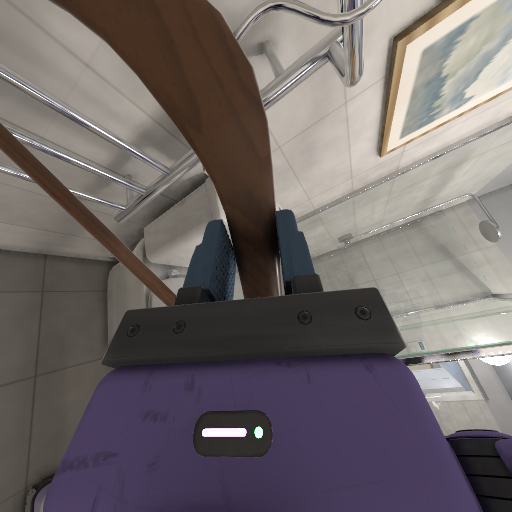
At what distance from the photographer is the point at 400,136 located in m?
0.649

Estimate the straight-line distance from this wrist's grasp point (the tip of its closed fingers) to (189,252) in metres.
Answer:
0.625

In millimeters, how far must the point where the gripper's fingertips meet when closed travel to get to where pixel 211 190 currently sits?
496

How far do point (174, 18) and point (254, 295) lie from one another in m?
0.154

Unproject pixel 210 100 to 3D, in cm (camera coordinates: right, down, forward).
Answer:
(-2.3, -8.0, 9.7)

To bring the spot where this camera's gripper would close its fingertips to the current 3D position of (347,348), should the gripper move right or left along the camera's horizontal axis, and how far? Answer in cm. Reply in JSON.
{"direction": "right", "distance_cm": 2.7}

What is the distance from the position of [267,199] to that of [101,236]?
0.121m

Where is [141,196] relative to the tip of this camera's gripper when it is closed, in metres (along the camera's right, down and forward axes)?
(-0.283, -0.135, 0.339)

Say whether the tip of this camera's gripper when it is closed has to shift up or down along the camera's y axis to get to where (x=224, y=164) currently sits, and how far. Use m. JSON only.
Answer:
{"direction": "up", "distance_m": 0.039}

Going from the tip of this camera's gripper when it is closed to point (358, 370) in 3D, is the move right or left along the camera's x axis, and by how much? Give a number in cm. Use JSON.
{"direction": "right", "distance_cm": 2.8}

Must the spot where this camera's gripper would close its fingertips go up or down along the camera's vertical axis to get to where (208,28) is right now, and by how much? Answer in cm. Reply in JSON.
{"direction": "up", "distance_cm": 9.1}

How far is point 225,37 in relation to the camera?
0.290ft

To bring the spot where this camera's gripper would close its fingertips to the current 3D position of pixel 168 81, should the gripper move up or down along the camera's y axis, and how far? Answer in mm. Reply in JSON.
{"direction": "up", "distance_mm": 75}

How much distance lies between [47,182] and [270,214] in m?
0.146

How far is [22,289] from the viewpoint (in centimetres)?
69.9

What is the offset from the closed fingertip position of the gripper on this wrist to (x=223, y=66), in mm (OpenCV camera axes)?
(-14, -79, -39)

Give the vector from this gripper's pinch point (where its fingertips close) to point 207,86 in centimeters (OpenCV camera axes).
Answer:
(-2.3, -7.2, -3.6)

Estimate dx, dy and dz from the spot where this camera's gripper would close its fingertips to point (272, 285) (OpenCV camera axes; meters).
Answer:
(0.014, 0.035, 0.008)

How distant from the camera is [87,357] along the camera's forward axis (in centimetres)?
78.1

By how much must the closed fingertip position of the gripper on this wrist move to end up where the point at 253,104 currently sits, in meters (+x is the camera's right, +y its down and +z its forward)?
(0.000, -0.065, -0.033)
